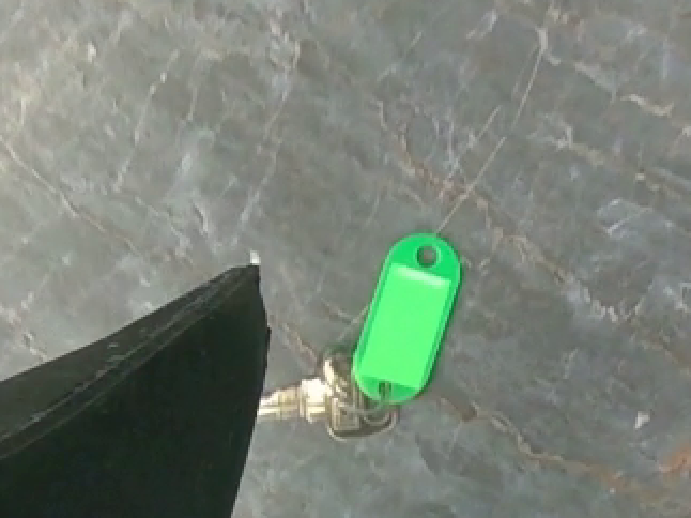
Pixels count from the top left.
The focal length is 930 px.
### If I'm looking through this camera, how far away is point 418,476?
0.272 metres

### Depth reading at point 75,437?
0.096 metres

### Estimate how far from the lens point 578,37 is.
0.270 metres

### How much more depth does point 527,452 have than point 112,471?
0.167 metres

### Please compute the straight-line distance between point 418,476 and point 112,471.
0.178 metres

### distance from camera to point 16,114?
0.271 metres

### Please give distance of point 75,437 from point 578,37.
0.215 metres

